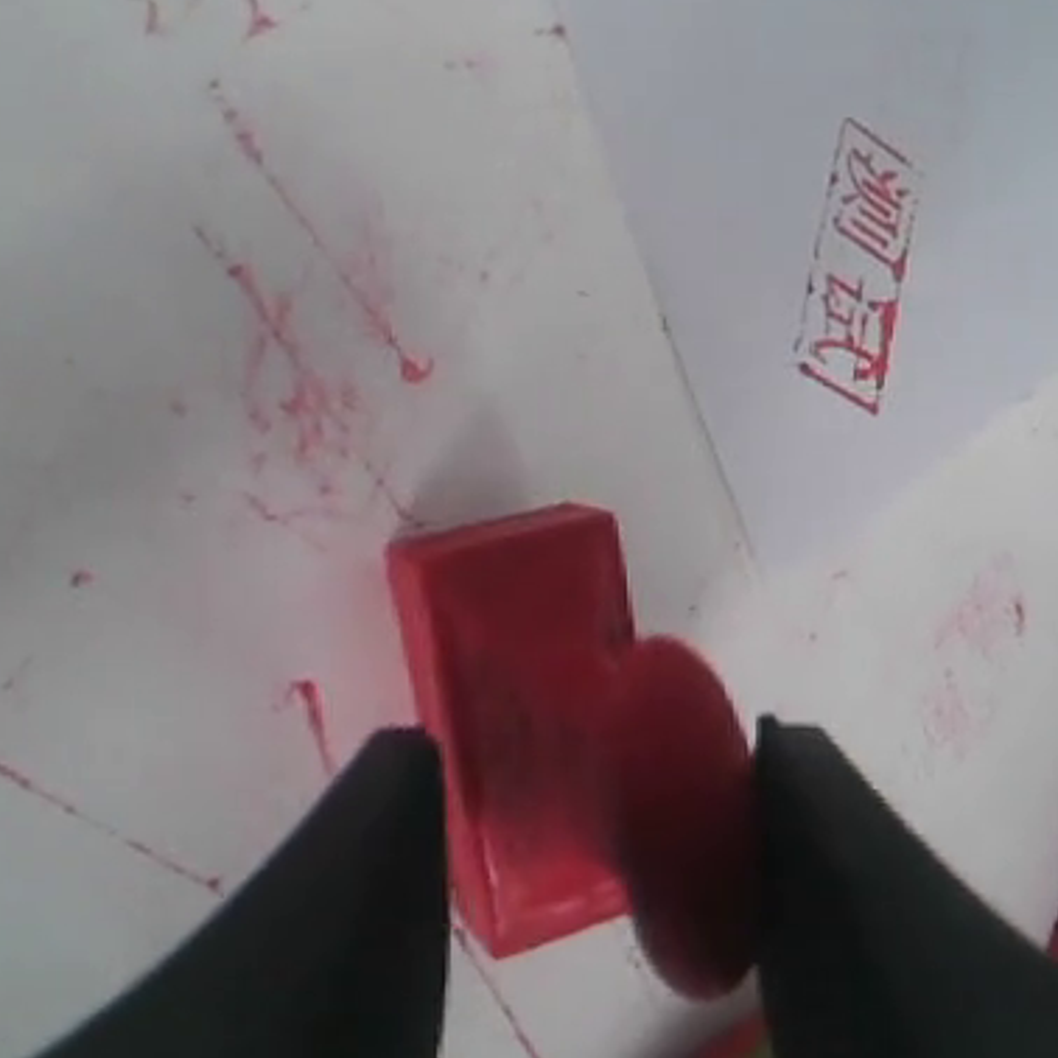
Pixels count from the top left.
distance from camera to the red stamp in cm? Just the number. 20.0
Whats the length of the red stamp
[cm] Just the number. 3.9
